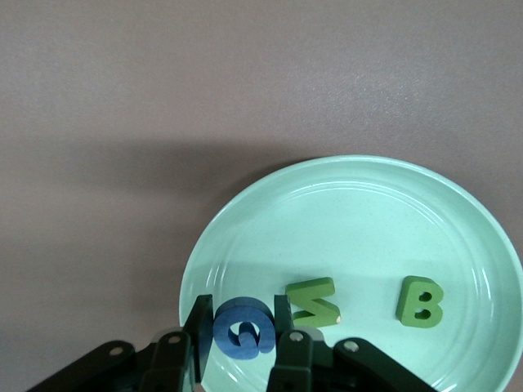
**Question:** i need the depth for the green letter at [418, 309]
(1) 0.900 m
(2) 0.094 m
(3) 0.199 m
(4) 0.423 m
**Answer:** 3

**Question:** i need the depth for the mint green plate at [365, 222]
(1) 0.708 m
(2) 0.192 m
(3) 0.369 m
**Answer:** 2

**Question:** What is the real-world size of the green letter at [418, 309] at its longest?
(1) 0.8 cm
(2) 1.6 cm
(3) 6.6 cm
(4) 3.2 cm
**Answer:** 4

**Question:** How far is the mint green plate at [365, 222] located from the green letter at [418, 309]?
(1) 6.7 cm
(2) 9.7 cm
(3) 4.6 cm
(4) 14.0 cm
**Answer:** 1

